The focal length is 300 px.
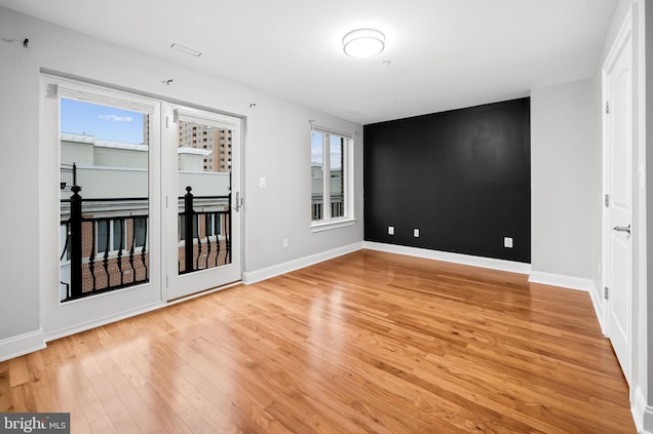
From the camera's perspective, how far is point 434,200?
519 centimetres

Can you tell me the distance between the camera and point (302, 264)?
15.6 feet

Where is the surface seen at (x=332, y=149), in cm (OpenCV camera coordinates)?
(10, -125, 562)

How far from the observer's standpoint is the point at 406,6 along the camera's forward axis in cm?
218

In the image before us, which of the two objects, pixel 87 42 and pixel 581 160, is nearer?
pixel 87 42

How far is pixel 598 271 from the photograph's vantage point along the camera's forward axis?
9.91 feet

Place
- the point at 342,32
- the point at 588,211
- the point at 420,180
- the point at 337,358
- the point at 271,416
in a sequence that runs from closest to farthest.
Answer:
the point at 271,416 < the point at 337,358 < the point at 342,32 < the point at 588,211 < the point at 420,180

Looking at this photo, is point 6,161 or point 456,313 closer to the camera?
point 6,161

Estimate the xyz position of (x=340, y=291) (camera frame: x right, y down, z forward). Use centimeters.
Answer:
(16, 89, 359)

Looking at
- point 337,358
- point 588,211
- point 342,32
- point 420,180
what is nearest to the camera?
point 337,358

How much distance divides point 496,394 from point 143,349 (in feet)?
7.90

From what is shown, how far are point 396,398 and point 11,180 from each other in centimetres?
298

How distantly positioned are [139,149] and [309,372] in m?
2.56

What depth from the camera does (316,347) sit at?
229cm

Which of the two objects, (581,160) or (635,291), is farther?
(581,160)

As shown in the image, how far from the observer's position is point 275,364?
2.07 m

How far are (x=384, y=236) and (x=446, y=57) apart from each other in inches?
138

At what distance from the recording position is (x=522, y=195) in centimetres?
434

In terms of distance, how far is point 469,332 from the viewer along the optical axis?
98.7 inches

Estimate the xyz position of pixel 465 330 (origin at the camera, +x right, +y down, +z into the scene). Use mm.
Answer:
(1169, 959, 2545)

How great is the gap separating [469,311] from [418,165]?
3.02 m

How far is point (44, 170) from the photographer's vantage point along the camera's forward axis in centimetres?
237

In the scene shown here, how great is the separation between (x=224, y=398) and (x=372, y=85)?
3581 millimetres
